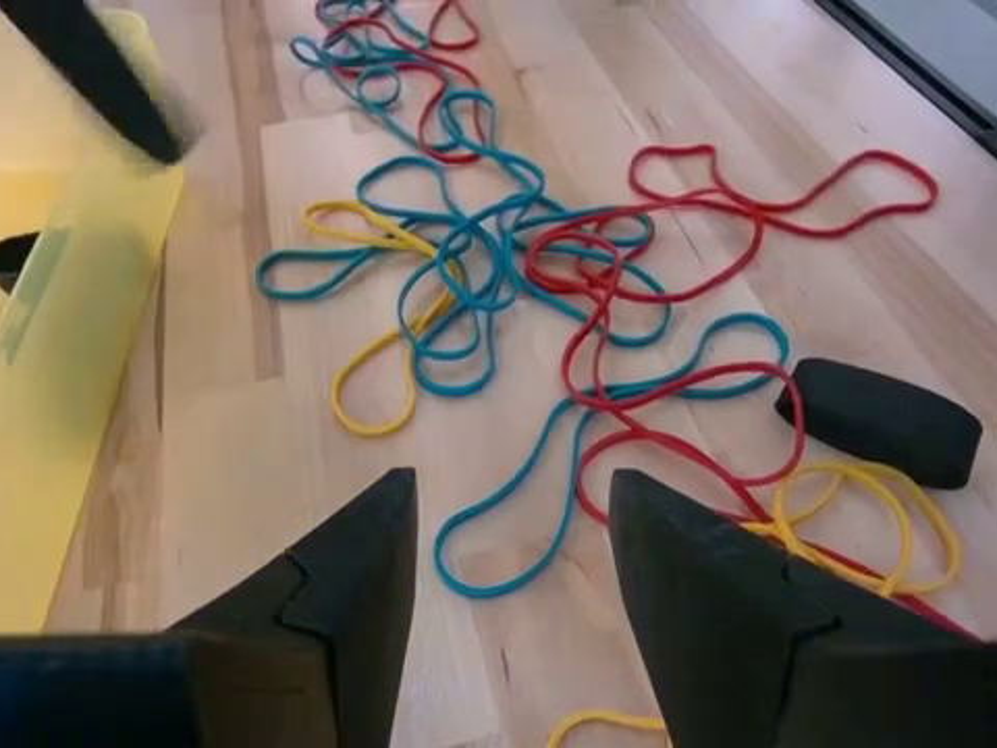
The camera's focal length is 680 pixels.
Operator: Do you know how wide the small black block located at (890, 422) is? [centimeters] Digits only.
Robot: 2.6
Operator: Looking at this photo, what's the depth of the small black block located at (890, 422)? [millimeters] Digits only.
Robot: 202
